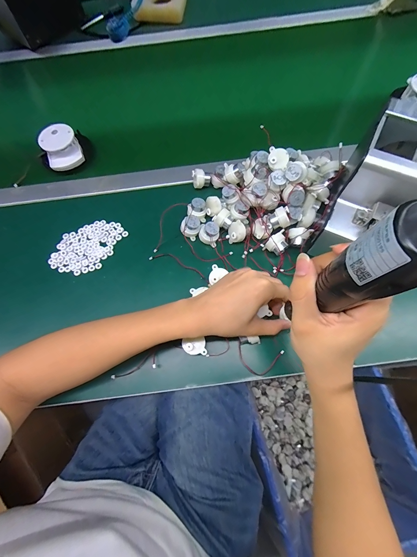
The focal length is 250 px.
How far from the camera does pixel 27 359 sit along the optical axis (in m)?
0.29

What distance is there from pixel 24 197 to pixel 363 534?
2.149ft

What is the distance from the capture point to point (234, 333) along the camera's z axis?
1.001 ft

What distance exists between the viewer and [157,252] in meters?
0.41

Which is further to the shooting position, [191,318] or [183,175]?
[183,175]

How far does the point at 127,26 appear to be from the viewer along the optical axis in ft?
2.01

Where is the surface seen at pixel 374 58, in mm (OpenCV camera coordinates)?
(463, -613, 689)

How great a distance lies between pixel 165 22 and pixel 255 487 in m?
1.07

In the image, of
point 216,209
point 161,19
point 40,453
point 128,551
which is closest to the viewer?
point 128,551

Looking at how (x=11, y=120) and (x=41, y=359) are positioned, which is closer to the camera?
(x=41, y=359)

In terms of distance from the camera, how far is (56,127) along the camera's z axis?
45.3cm

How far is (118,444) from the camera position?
0.43 m

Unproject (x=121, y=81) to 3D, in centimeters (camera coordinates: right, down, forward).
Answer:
(-23.9, -54.2, 68.1)

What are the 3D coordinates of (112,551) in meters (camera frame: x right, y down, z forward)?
(-0.099, 0.280, 0.253)

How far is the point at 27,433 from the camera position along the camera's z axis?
0.76 metres

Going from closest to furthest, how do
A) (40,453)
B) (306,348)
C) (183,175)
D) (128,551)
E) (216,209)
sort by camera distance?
(306,348)
(128,551)
(216,209)
(183,175)
(40,453)

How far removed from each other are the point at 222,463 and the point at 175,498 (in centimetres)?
8.8

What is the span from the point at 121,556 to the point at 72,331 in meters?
0.24

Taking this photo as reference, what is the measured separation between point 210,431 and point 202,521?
119 mm

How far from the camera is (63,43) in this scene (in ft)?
1.97

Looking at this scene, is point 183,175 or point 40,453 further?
point 40,453

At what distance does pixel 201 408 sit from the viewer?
0.41 m

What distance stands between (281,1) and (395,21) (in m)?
0.42
